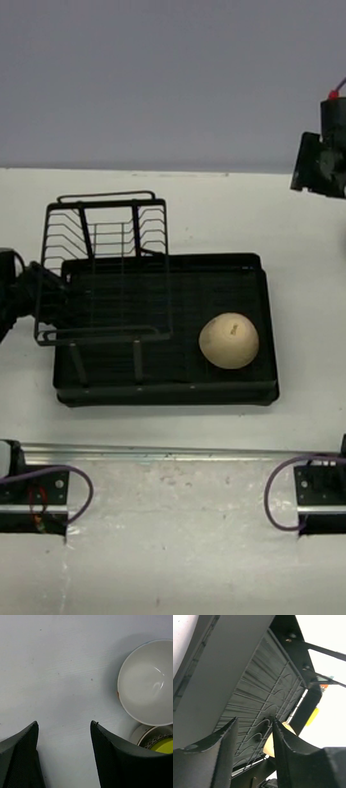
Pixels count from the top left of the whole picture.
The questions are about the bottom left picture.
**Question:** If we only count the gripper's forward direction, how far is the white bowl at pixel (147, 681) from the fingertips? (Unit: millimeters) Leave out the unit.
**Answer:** 160

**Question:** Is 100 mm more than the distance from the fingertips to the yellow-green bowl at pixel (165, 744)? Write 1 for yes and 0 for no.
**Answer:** 0

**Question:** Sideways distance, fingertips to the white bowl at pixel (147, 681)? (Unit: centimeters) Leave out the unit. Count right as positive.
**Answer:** 18.6

